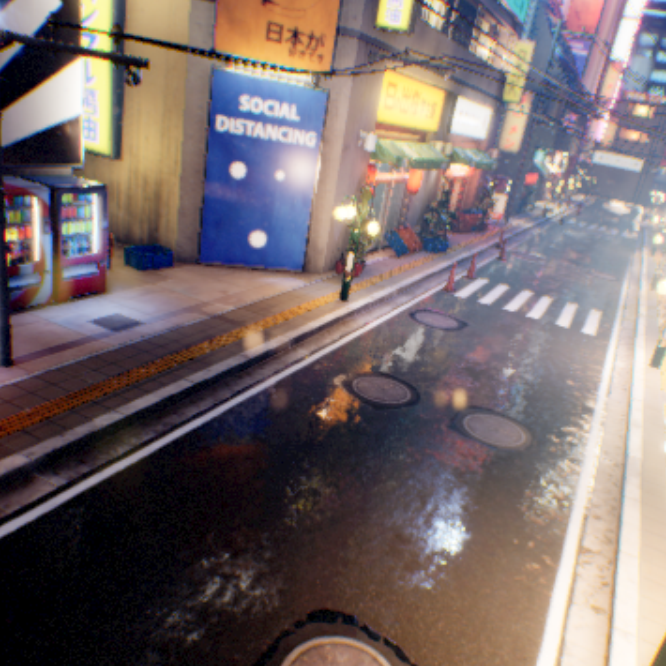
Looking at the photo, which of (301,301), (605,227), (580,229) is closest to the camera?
(301,301)

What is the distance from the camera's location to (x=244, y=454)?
25.9 ft

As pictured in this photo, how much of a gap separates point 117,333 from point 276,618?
6.52 metres

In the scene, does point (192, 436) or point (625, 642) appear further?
point (192, 436)

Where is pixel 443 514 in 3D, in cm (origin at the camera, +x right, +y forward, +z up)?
(140, 728, -229)

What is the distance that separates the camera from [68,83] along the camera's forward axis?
36.3ft

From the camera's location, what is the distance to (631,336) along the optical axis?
16514mm

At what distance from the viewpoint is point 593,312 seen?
60.8ft

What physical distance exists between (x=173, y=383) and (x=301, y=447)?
7.29 feet

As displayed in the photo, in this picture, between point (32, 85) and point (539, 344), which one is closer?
point (32, 85)

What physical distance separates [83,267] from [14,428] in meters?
4.93

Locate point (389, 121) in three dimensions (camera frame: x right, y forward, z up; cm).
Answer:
(168, 1765, 602)

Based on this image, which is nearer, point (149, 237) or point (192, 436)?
point (192, 436)

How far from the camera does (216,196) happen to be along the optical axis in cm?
1462

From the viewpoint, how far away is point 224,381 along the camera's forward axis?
981 centimetres

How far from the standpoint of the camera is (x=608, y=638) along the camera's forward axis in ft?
18.2

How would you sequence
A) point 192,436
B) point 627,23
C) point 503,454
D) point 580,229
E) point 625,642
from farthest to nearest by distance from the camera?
point 627,23 > point 580,229 > point 503,454 > point 192,436 > point 625,642

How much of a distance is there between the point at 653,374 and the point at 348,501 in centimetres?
927

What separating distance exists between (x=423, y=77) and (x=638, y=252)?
2159 cm

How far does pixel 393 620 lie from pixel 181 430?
401 cm

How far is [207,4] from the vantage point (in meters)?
13.4

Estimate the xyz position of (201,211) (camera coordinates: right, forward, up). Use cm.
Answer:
(-305, 1468, 282)

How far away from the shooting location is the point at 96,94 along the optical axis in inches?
575
